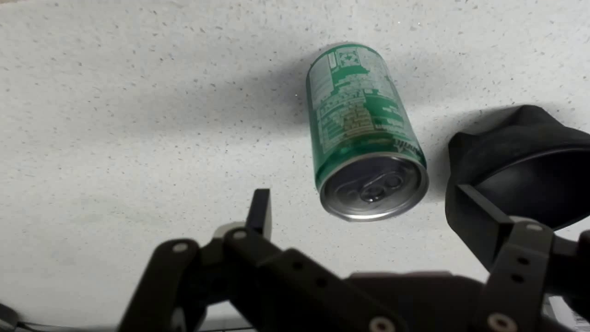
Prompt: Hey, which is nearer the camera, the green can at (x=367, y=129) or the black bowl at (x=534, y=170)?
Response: Closer: the green can

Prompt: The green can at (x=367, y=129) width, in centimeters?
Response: I'd put it at 5.2 centimeters.

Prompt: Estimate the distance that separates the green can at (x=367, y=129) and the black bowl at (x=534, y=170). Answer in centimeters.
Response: 19.5 centimeters or so.

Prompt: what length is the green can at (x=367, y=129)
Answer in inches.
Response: I'd guess 4.3 inches.

